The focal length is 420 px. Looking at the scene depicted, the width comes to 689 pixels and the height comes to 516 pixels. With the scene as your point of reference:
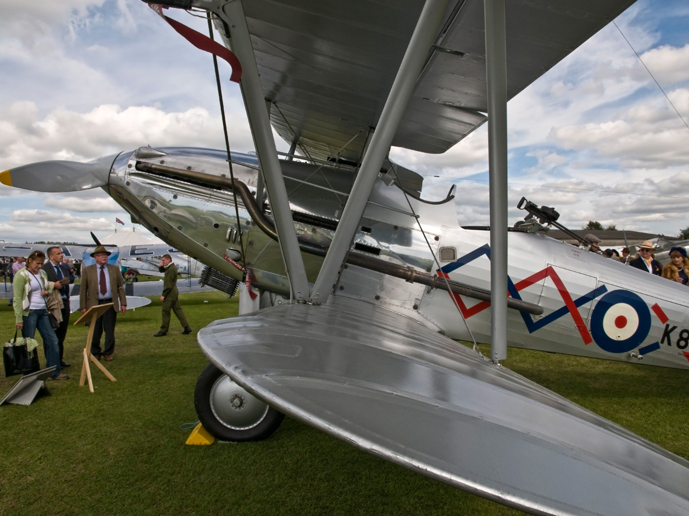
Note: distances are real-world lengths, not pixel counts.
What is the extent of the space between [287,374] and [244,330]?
1.64ft

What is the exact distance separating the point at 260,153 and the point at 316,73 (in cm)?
167

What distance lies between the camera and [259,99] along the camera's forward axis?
92.4 inches

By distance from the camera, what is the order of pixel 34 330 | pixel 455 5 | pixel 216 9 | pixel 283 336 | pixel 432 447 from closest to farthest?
pixel 432 447 → pixel 283 336 → pixel 216 9 → pixel 455 5 → pixel 34 330

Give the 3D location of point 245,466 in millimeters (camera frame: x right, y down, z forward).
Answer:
(-700, 1481, 3005)

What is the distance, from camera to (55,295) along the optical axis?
17.7ft

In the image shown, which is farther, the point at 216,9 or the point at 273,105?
the point at 273,105

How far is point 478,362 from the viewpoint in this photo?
7.38 feet

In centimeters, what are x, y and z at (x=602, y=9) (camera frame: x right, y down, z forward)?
(146, -141, 234)

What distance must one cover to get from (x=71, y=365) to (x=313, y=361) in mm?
5887

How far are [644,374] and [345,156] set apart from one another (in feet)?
18.3

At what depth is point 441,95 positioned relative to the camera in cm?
388

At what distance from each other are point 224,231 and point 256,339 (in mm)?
3411

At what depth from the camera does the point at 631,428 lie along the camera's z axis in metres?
3.98

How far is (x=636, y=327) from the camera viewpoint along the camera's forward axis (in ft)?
13.7

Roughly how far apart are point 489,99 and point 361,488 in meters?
2.56

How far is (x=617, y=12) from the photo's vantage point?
2.35 metres

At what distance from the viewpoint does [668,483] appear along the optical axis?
0.88 metres

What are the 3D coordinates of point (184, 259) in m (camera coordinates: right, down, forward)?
(-8.05, 0.08, 21.45)

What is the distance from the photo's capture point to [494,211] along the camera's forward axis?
2462 millimetres

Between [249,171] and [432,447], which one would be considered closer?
[432,447]

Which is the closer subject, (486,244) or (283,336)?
(283,336)

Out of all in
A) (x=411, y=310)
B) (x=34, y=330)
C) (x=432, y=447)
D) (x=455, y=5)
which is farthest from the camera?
(x=34, y=330)
